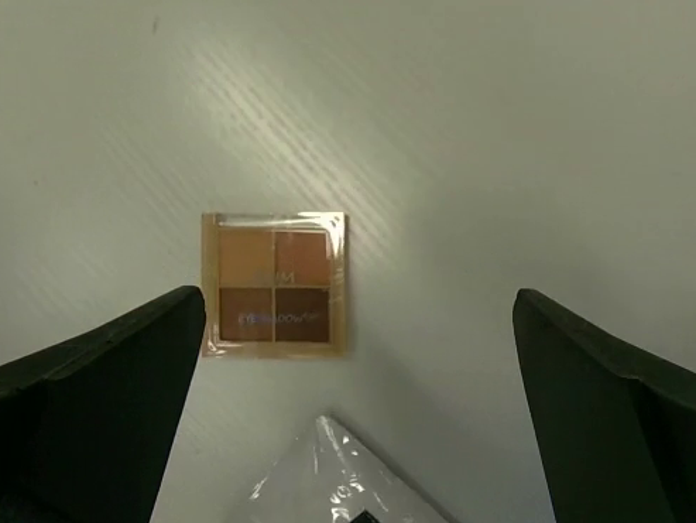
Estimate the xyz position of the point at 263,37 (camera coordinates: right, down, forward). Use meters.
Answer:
(-0.041, -0.108, 0.262)

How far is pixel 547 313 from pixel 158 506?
9.26 inches

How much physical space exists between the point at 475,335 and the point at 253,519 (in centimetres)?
13.8

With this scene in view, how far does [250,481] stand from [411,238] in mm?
140

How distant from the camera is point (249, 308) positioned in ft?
0.873

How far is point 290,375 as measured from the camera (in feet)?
0.882

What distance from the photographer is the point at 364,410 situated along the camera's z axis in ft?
0.871

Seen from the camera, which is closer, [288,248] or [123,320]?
[123,320]

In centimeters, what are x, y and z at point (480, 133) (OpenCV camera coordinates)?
(6.2, -6.0, 25.2)

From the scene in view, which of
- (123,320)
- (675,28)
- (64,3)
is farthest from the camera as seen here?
(64,3)

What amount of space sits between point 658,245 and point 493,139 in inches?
3.53

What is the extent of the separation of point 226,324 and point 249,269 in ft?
0.093

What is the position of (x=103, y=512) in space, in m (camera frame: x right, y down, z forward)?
(-0.043, 0.044, 0.102)

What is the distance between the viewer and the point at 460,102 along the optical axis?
0.828 feet

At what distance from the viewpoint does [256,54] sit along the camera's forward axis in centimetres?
26.3

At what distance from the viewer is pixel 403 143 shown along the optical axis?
257mm

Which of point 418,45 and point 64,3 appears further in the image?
point 64,3

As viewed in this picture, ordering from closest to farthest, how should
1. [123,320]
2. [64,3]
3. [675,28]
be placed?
[123,320] → [675,28] → [64,3]

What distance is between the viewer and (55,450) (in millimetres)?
87

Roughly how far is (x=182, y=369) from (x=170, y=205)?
15.1 centimetres

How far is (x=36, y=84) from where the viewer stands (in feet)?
0.911

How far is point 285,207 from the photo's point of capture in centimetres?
26.5
